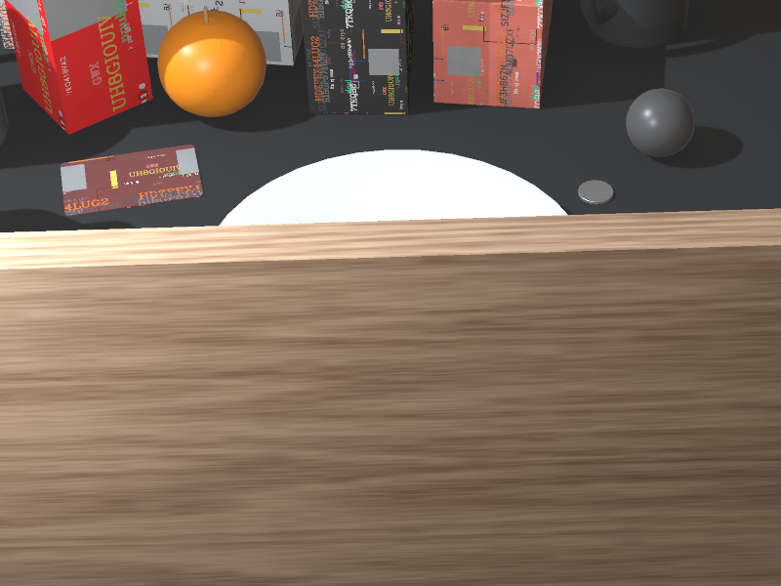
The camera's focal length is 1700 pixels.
Q: Where along the depth axis is the card at pixel 130,180, counting from the camera?
1: 107.3 centimetres
2: 41.9 centimetres
3: 26.2 centimetres
4: 67.1 centimetres
A: 1
Q: What depth would a depth sensor at the camera report for the coin at pixel 596,191?
1: 330.0 centimetres
2: 104.9 centimetres
3: 59.2 centimetres
4: 186.1 centimetres
A: 2
Q: Would you say the ball at pixel 660,122 lies more than 60 centimetres from where the camera is?
1: No
2: Yes
A: 2
